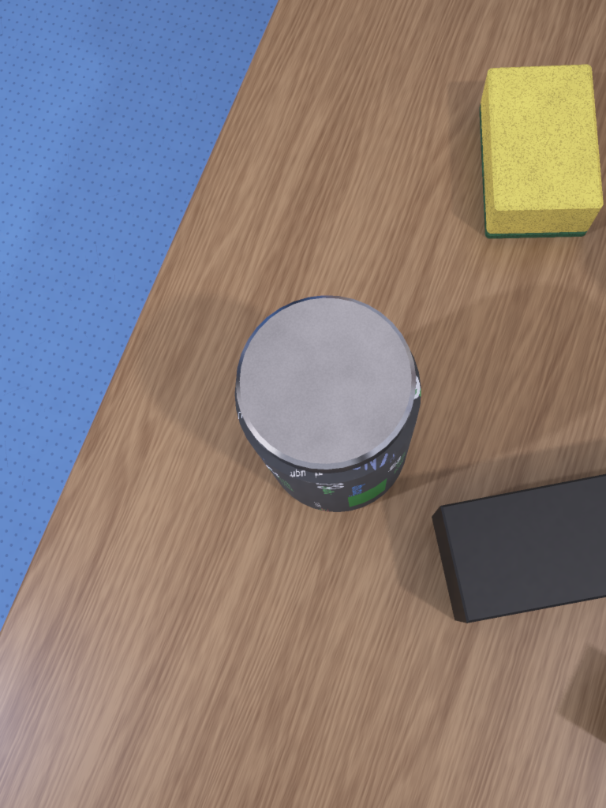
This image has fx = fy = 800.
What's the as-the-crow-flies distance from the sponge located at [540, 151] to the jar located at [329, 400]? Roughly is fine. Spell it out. Twenty-three centimetres
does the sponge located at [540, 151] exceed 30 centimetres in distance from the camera Yep
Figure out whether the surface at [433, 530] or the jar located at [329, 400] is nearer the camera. The jar located at [329, 400]
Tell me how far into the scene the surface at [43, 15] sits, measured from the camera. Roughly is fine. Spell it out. One hundred sixty centimetres
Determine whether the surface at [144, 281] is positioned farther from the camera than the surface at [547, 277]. Yep
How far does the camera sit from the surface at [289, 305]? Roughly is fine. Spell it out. Thirty-four centimetres
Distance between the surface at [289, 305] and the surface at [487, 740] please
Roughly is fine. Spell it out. Twenty-six centimetres
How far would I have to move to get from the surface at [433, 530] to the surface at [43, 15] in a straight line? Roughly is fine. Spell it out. One hundred fifty-five centimetres
